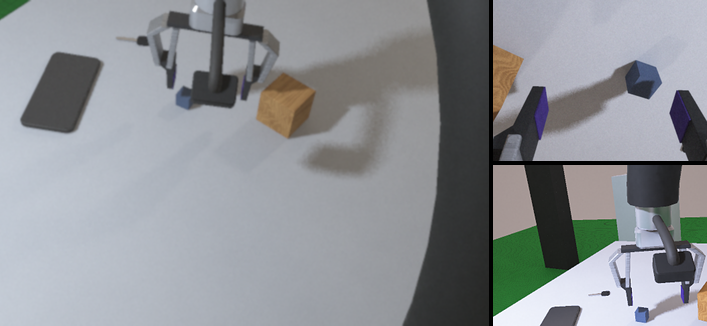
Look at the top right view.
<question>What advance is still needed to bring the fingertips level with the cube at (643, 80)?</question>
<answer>About 2.1 centimetres</answer>
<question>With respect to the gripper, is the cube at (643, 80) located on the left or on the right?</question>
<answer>Right</answer>
